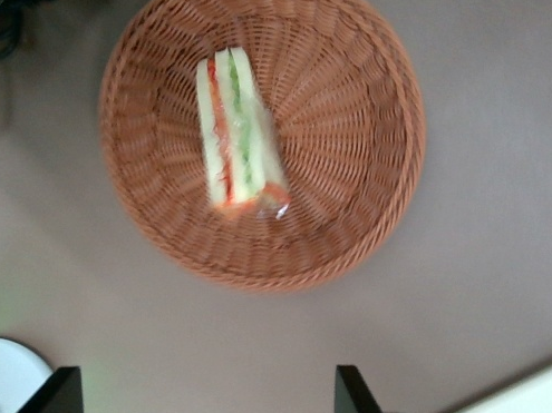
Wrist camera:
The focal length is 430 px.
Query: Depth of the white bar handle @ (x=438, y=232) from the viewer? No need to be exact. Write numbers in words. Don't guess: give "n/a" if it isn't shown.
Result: n/a
Query: Find the basket wall and give the pixel. Don't guess: give "n/a" if it isn't shown.
Result: (x=268, y=272)
Query: Work out how far the spot at (x=273, y=22) is from the spot at (x=261, y=199). No need to be exact. Write numbers in words.
Result: seventeen centimetres
Query: Point to a sandwich. Don't guess: give "n/a" if it isn't shown.
Result: (x=238, y=133)
